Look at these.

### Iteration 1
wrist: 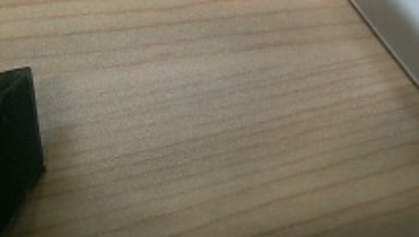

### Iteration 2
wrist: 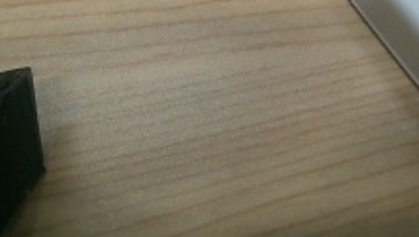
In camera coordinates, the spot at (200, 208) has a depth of 95 mm.
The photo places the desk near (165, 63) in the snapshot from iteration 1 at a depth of 106 mm.
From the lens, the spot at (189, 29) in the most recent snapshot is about 109 mm away.
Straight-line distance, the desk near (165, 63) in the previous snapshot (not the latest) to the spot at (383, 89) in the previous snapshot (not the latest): 54 mm.
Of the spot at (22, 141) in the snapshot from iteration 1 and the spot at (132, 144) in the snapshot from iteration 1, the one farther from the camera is the spot at (132, 144) in the snapshot from iteration 1.
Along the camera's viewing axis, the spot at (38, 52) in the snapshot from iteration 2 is 106 mm out.
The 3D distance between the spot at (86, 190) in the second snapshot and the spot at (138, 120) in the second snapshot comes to 19 mm.
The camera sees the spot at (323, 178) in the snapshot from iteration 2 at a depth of 97 mm.
